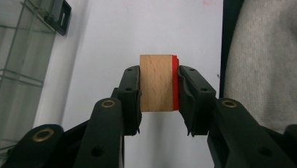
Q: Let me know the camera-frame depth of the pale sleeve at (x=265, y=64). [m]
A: It's 0.159 metres away.
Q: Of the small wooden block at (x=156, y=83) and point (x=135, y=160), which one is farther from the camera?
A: The farther one is point (x=135, y=160).
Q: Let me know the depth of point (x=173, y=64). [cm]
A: That's 9.2 centimetres.
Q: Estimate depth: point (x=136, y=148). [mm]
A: 129 millimetres.
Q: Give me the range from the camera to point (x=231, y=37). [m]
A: Roughly 0.192 metres from the viewpoint.
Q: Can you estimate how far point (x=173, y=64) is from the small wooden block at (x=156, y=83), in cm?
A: That's roughly 1.5 centimetres.
